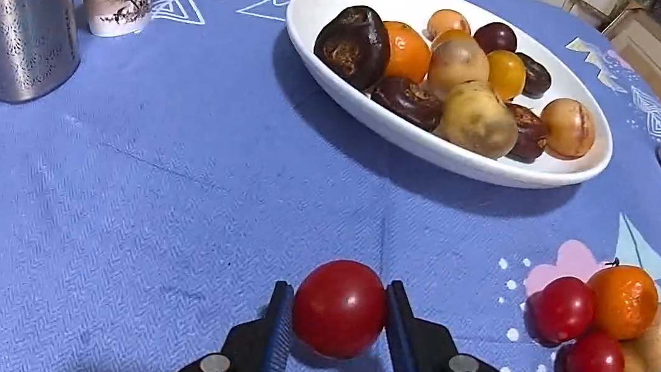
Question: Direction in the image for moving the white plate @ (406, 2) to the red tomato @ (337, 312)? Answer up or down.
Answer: down

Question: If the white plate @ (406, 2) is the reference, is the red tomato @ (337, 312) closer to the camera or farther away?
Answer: closer

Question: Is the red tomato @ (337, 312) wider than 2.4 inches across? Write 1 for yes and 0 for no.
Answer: 0

